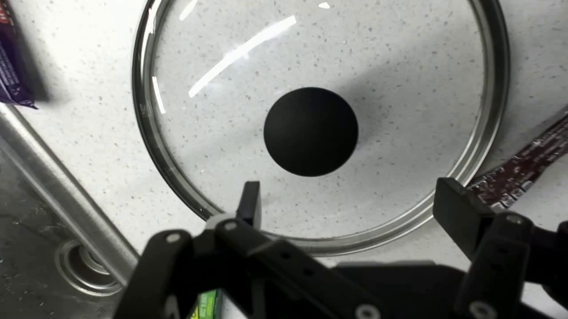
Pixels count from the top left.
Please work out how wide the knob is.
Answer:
5.7 cm
